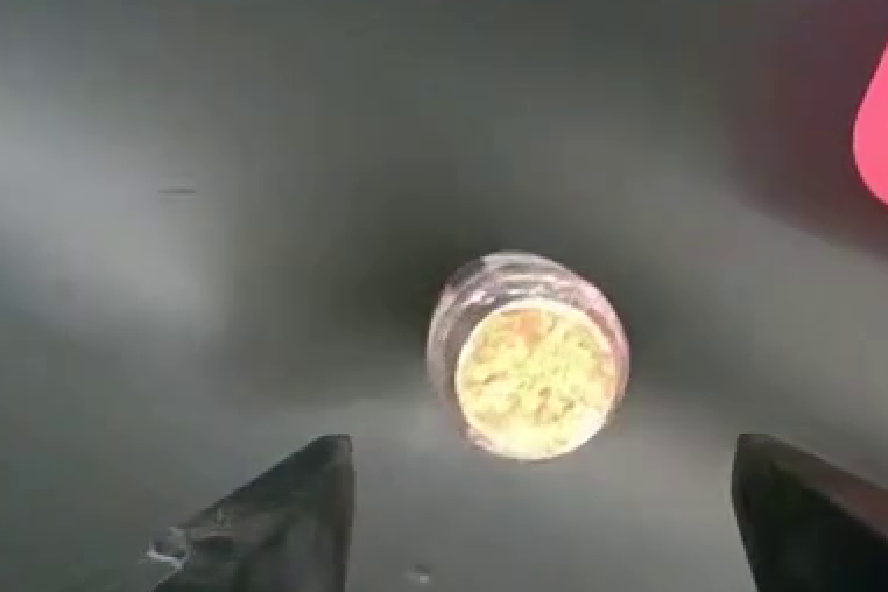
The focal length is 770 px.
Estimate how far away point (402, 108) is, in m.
0.19
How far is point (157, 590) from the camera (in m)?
0.06
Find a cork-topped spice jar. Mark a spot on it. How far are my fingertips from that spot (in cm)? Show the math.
Where the fingertips would meet: pixel (565, 477), depth ~ 10.9 cm
Cork-topped spice jar: pixel (527, 346), depth ~ 14.2 cm
Ahead = object depth - fingertip depth = 14.2 - 10.9 = 3.3 cm
Right of the fingertips ~ -0.4 cm
Down from the fingertips ~ -1.9 cm
Distance = sqrt(ahead**2 + right**2 + down**2) = sqrt(3.3**2 + (-0.4)**2 + (-1.9)**2) = 3.8 cm
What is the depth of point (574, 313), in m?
0.14
